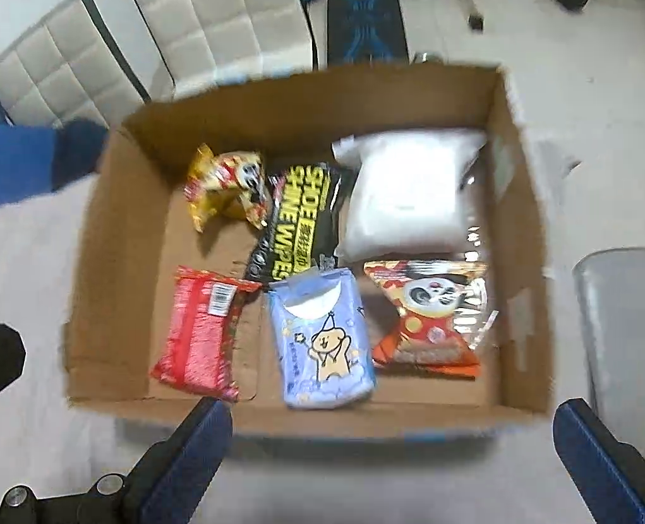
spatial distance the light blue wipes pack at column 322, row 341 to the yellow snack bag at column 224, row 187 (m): 0.155
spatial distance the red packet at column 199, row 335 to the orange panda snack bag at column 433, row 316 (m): 0.185
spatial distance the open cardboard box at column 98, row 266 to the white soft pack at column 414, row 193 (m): 0.263
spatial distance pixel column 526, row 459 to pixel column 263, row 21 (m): 1.010
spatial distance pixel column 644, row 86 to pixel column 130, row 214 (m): 1.917
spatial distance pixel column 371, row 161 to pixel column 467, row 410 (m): 0.198
